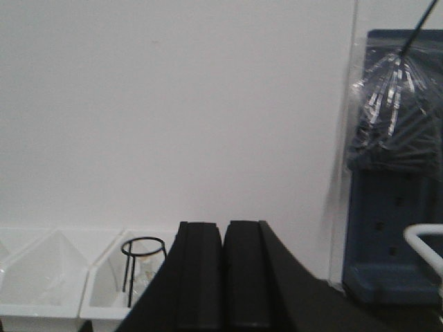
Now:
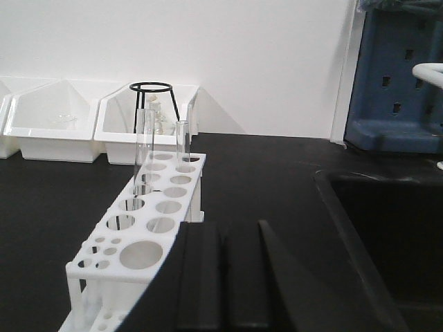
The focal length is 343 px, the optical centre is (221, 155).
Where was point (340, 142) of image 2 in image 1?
[339, 286]
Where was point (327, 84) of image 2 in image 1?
[320, 227]
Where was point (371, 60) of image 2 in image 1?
[362, 207]
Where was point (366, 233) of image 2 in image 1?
out of view
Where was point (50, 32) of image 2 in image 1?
[46, 183]
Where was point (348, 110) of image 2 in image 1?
[344, 253]
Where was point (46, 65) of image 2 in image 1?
[40, 213]
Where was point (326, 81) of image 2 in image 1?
[319, 224]
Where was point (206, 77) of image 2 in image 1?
hidden
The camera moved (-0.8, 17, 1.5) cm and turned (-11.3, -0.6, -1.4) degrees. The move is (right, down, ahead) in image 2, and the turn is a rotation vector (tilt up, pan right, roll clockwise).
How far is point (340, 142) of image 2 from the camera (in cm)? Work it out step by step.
In image 1: (339, 286)
Lens distortion: small
Corrected for the turn = (339, 286) rotated by (11.3, 0.6, 1.4) degrees = (334, 216)
Disparity in y = 216 - 142 = 74 px
Pixels from centre = 216 - 155 = 61 px
Depth = (focal length · move down - pixels from centre · move ahead) / disparity = (343 · 17 - 61 · 1.5) / 74 = (5831 - 91.5) / 74 = 5739.5 / 74 = 77.6 cm
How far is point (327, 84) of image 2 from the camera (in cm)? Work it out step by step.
In image 1: (320, 227)
Lens distortion: small
Corrected for the turn = (320, 227) rotated by (11.3, 0.6, 1.4) degrees = (321, 161)
Disparity in y = 161 - 84 = 77 px
Pixels from centre = 161 - 155 = 6 px
Depth = (focal length · move down - pixels from centre · move ahead) / disparity = (343 · 17 - 6 · 1.5) / 77 = (5831 - 9) / 77 = 5822 / 77 = 75.6 cm
